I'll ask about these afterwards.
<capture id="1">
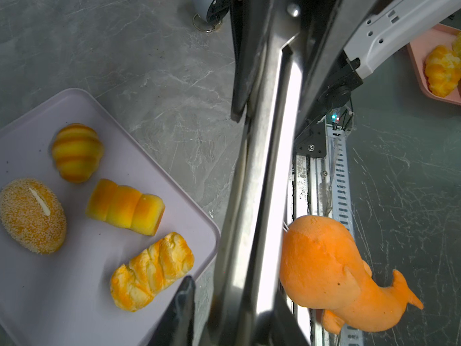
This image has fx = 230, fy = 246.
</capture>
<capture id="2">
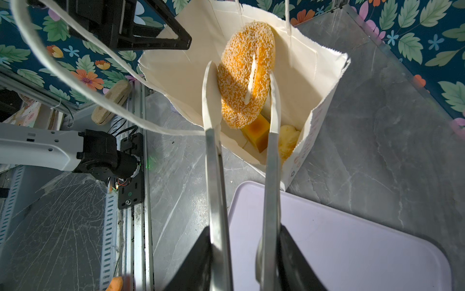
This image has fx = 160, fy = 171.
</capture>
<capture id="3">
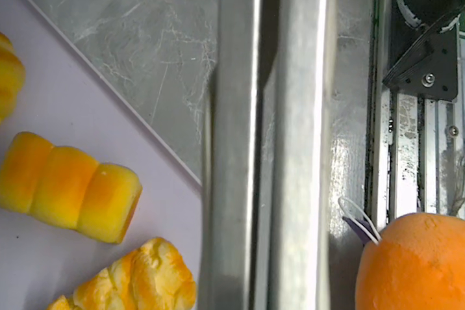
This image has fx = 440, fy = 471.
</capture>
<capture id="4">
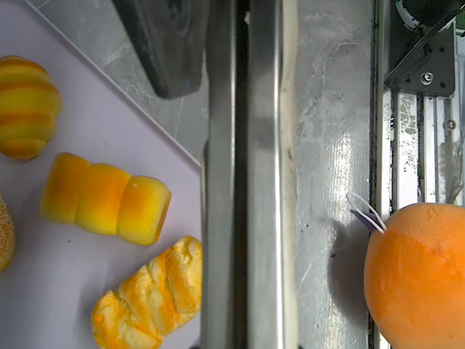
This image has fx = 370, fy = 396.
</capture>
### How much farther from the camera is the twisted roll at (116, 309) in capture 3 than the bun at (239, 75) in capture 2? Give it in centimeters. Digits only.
14.7

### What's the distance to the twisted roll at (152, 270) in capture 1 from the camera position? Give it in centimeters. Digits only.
29.9

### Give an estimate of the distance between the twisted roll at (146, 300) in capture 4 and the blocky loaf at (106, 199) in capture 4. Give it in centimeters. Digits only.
8.4

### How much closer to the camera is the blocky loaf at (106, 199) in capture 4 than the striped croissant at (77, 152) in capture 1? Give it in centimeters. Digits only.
5.3

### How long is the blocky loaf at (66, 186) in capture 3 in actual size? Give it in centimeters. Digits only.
9.3

